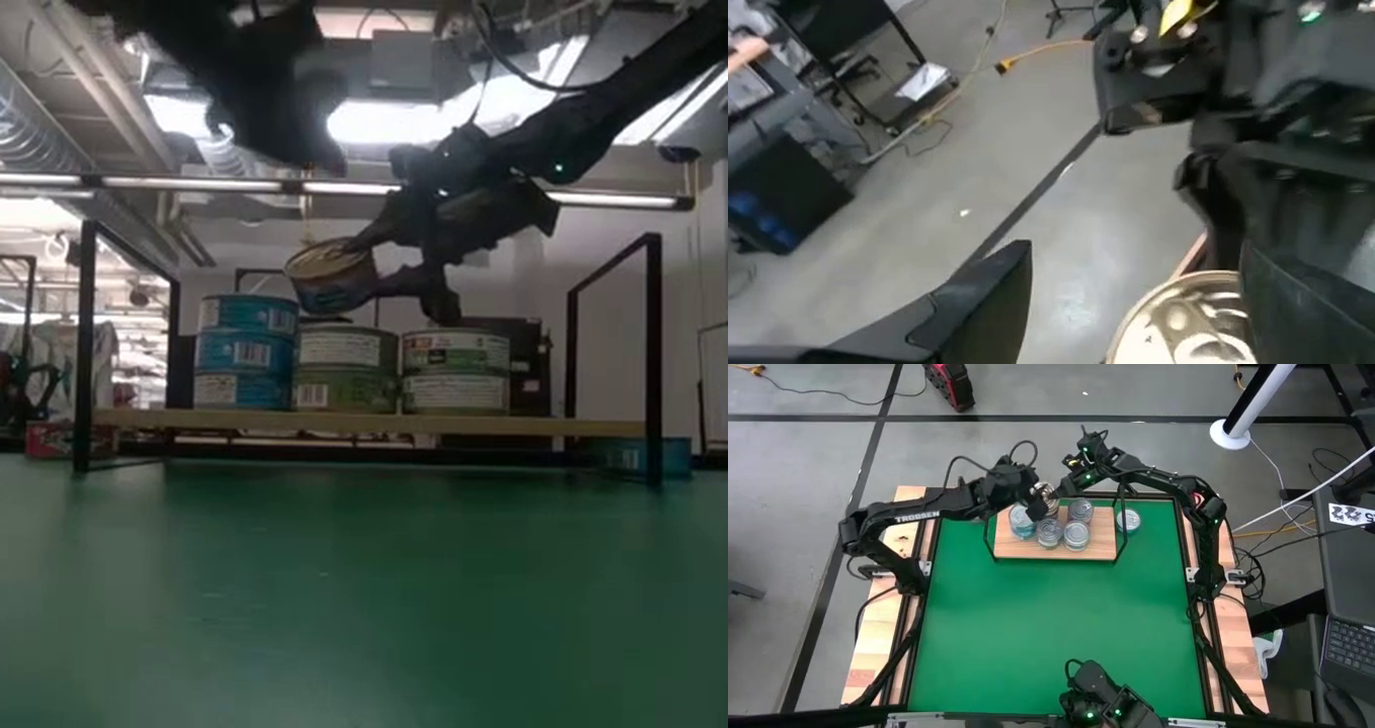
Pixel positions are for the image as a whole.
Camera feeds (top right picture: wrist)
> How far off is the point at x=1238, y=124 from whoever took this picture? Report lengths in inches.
7.2in, roughly.
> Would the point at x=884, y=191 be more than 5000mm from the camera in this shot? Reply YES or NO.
NO
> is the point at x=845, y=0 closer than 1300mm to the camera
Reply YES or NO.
NO
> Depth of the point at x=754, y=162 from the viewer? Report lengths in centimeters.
That's 230.4cm.
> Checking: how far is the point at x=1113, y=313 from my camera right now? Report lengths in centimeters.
142.9cm from the camera.
